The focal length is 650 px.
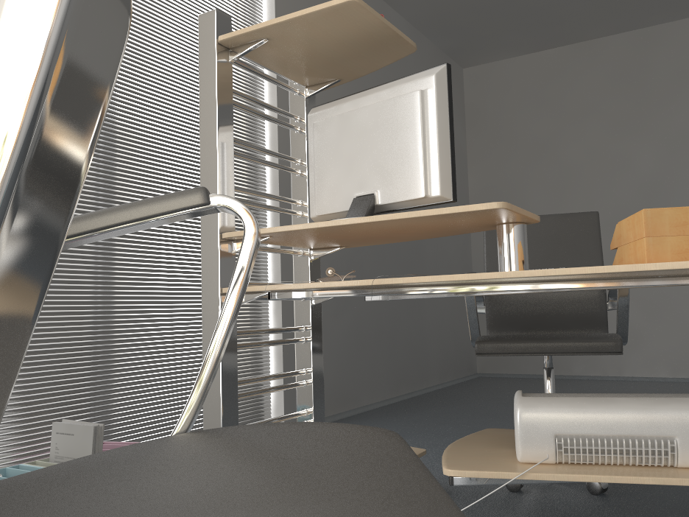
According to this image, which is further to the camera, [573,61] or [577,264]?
[573,61]

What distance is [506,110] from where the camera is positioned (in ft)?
20.2

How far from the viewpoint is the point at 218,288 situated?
188cm

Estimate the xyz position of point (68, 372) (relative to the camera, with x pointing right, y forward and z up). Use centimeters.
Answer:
(-105, 248, -43)

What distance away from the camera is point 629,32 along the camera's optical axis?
5.65 metres

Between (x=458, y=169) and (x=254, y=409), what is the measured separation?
351 centimetres

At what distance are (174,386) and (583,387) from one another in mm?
3473

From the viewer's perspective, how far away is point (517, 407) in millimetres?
1545

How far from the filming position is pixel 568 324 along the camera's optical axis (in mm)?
2687

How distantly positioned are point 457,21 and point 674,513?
431cm

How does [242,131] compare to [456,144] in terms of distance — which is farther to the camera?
[456,144]

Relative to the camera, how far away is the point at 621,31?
18.5 feet

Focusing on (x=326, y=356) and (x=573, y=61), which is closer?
(x=326, y=356)

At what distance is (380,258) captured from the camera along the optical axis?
4622 mm

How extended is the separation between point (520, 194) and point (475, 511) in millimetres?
4375

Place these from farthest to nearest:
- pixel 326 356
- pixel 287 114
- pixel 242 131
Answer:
pixel 326 356, pixel 242 131, pixel 287 114

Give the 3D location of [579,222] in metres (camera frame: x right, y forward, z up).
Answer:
(1.00, 2.78, 0.16)

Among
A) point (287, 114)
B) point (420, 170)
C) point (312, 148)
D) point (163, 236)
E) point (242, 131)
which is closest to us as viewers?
point (420, 170)

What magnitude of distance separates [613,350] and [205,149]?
1467 mm

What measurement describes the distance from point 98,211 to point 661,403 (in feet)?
4.32

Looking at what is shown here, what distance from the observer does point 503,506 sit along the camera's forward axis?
7.04 ft

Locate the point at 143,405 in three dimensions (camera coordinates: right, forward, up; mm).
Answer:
(-860, 2786, -627)

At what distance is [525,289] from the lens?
65.0 inches
